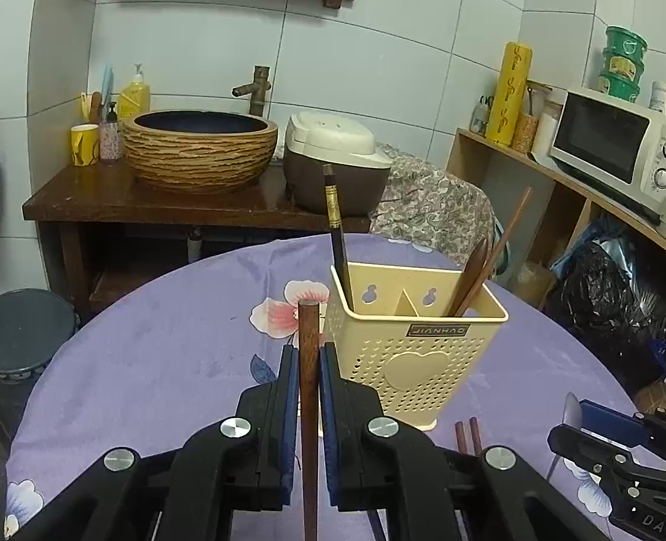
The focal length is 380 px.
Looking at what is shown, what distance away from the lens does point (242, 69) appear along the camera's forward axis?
3.291 feet

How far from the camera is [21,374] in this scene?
1.761ft

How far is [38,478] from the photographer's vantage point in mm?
206

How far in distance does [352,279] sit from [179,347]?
213mm

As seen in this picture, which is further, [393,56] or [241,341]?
[393,56]

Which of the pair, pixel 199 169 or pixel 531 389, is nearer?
pixel 531 389

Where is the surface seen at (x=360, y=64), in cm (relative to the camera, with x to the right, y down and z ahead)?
(9.9, -66.3, 109.1)

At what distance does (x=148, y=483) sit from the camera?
2.49 inches

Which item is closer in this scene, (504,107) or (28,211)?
(28,211)

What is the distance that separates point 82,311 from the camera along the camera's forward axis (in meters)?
0.786

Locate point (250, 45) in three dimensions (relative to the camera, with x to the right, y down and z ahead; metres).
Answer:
(-0.238, -0.676, 0.970)

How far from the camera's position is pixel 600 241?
771 millimetres

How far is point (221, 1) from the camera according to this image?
870 mm

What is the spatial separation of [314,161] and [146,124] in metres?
0.478

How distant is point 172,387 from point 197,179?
52.2 cm

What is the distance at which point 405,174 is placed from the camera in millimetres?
934

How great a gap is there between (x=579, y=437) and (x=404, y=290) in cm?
20.3

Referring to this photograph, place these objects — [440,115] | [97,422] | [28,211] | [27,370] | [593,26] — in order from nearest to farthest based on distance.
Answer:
[97,422] → [27,370] → [28,211] → [593,26] → [440,115]

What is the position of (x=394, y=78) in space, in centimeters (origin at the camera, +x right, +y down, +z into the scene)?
(21.6, -64.1, 114.3)

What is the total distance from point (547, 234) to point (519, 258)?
0.484 ft

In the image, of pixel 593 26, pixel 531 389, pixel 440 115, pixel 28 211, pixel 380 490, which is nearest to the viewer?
pixel 380 490

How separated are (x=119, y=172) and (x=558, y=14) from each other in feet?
4.968

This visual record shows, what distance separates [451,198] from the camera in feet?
2.881
